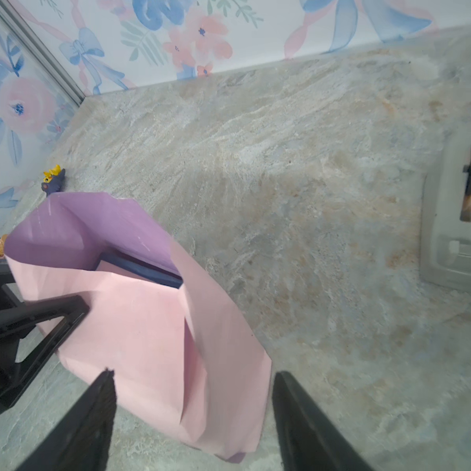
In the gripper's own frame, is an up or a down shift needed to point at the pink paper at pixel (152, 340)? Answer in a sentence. To aim directly at the pink paper at pixel (152, 340), the end effector must shift, in its own frame, down.
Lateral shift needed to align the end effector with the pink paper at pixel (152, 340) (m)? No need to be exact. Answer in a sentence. To be in line with the pink paper at pixel (152, 340), the fingertips should slide 0.03 m left.
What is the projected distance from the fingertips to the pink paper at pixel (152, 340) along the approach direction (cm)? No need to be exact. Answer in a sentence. Along where the gripper points, the separation between its tips and the pink paper at pixel (152, 340) is 6 cm.
